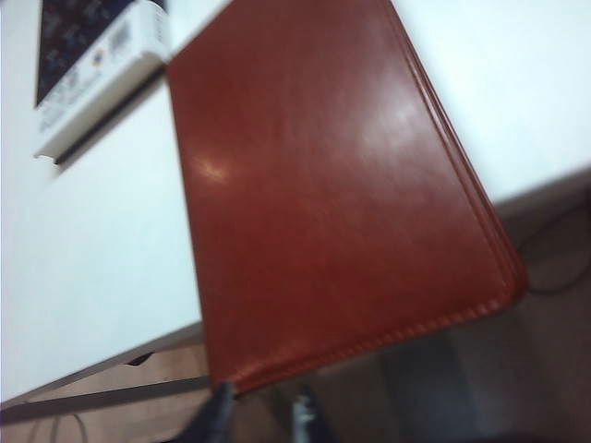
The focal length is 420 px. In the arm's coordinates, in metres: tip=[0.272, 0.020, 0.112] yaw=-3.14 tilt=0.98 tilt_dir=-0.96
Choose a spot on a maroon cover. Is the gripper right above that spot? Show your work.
Maroon cover: pixel (349, 237)
Where the gripper would land: (406, 359)
Gap right in the image ≈ -0.023 m
Gap up in the image ≈ 0.045 m
Image right, in the arm's axes = (cos(yaw), sin(yaw)) = (cos(-3.14), sin(-3.14)) = (-1.000, -0.002)
Image up, in the arm's axes = (-sin(yaw), cos(yaw)) = (0.002, -1.000)
Move = gap right × image right + gap up × image up = -0.023 × (-1.000, -0.002) + 0.045 × (0.002, -1.000) = (0.023, -0.045) m
Target = tip + move = (0.272, 0.020) + (0.023, -0.045) = (0.295, -0.025) m
Distance to move = √(0.023² + (-0.045)²) = 0.051 m
Lined up (within 0.02 m)? 0.051 ≥ 0.02, so no
